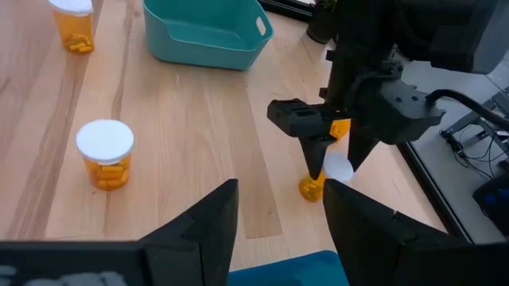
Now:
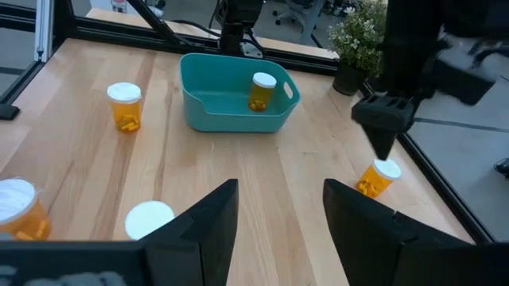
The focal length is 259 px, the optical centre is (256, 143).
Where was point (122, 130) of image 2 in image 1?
[71, 51]
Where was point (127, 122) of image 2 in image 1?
[77, 42]
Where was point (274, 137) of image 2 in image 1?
[243, 75]
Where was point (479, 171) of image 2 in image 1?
[427, 135]
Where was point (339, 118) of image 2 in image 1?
[309, 64]
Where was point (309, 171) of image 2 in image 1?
hidden
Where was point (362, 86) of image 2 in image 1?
[334, 36]
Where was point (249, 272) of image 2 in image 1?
hidden
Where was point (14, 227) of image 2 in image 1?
out of view
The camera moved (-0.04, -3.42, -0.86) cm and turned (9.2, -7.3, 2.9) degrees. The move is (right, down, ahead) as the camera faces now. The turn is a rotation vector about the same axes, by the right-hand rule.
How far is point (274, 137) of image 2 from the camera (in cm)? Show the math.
In image 1: (243, 75)
Lens distortion: small
Corrected for the turn = (243, 75) rotated by (-9.2, 7.3, -2.9) degrees = (274, 118)
Shift in y = 118 - 137 = -19 px
Pixels from centre = 118 - 143 = -25 px
Depth = (focal length × move down - pixels from centre × move ahead) / shift = (259 × (-3.42) - (-25) × (-0.86)) / (-19) = (-885.78 - 21.5) / (-19) = -907.28 / (-19) = 47.8 cm
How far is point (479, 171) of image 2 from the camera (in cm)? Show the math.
In image 1: (427, 135)
Lens distortion: small
Corrected for the turn = (427, 135) rotated by (-9.2, 7.3, -2.9) degrees = (481, 168)
Shift in y = 168 - 171 = -3 px, too small to triangulate
Depth by eye ≈ 204.8 cm
